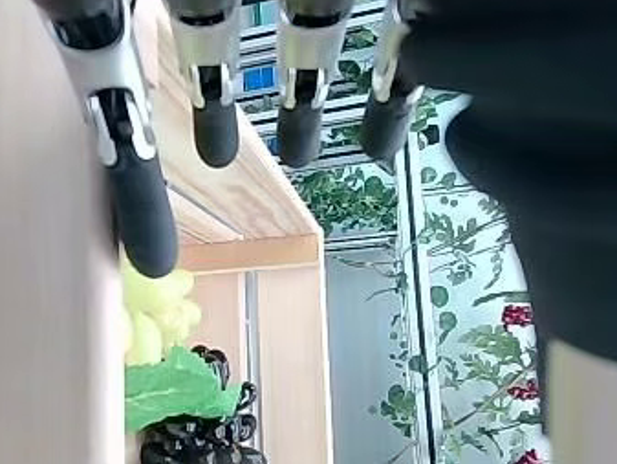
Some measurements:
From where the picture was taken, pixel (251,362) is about 51.6 cm away.
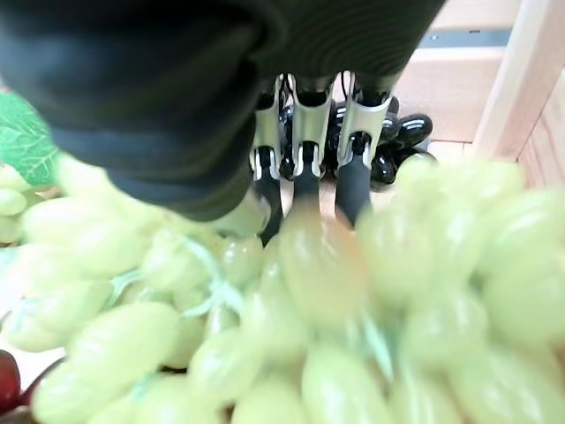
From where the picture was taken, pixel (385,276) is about 7.7 cm away.
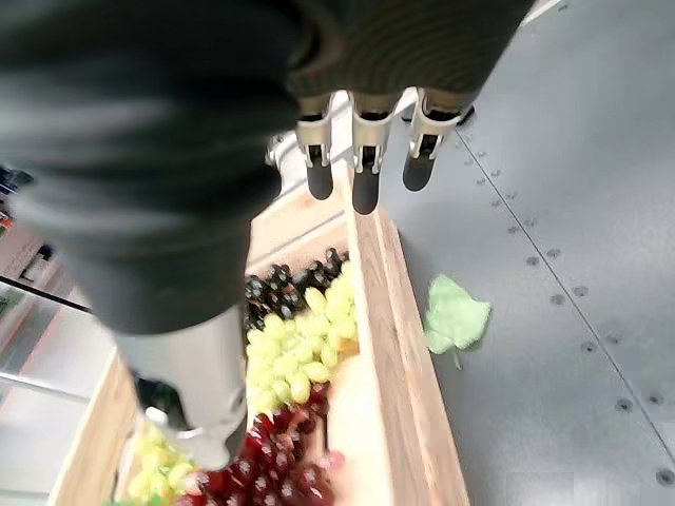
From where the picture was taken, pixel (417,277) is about 41.7 cm away.
